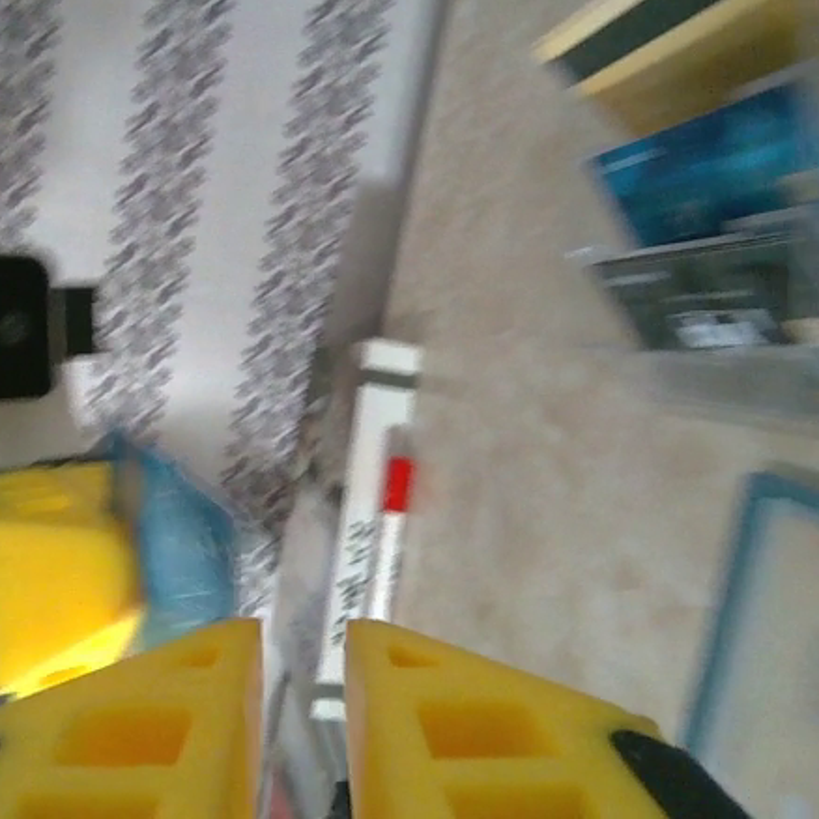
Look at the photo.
Is the tan-gold card at (675, 15) left or right of the gripper, and by how much, in centimetres? Answer: Right 10.5 cm.
Aligning with the blue-printed card at (726, 161). Lateral correction? Vertical correction, in centimetres? Answer: Right 11.6 cm, up 3.9 cm.
how far is the silvery card at (711, 303) away from the gripper tips
Report lengths in centimetres. Answer: 17.8 cm.
From the camera, how far is the tan-gold card at (675, 15), in centimetres? Answer: 20.4 cm.
Tell me the along-axis distance from the gripper's tips to the blue-printed card at (726, 161). Report lengths in centimetres. Answer: 13.6 cm.
